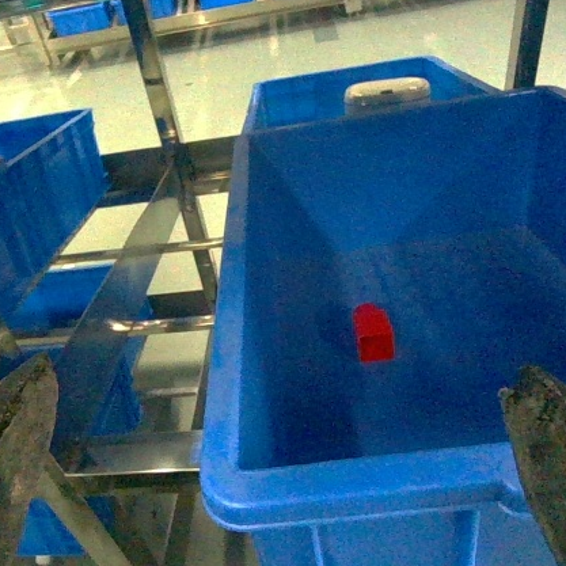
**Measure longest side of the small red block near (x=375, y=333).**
5.7 centimetres.

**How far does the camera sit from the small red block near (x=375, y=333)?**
50.1 centimetres.

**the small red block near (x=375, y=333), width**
3.6 centimetres.

